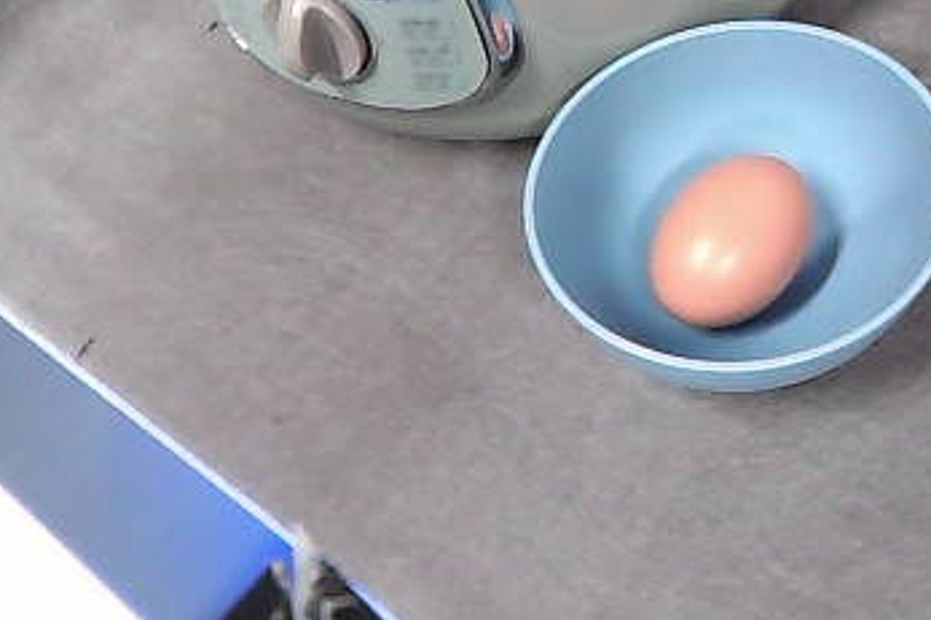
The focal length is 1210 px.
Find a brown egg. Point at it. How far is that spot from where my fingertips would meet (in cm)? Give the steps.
Where the fingertips would meet: at (302, 594), depth ≈ 13.4 cm
Brown egg: at (736, 240), depth ≈ 36.4 cm
Forward = object depth − fingertip depth = 36.4 − 13.4 = 23.0 cm
Right of the fingertips ≈ 13.0 cm
Down from the fingertips ≈ -6.2 cm
Total distance = √(forward² + right² + down²) = √(23.0² + 13.0² + (-6.2)²) = 27.1 cm
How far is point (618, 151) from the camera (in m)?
0.397
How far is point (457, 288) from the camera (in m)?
0.431
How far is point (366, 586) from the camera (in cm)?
39.1
